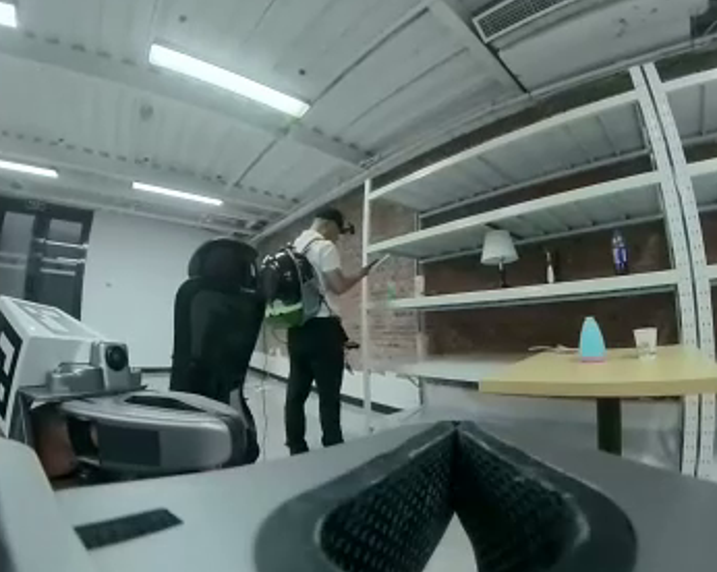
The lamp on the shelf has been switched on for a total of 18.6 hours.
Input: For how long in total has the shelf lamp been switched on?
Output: 18.6 hours
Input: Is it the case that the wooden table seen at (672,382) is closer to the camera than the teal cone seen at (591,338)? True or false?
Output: true
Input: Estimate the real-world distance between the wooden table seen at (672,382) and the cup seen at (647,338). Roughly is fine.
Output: 32 cm
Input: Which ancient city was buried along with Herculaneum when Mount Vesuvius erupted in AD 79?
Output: Pompeii was buried along with Herculaneum in that eruption.
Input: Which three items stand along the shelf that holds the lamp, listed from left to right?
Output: Lamp, small dark bottle, blue bottle
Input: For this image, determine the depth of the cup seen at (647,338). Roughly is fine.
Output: 64 cm
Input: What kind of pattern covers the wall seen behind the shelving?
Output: Brick pattern
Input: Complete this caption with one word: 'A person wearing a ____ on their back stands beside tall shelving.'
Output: Backpack
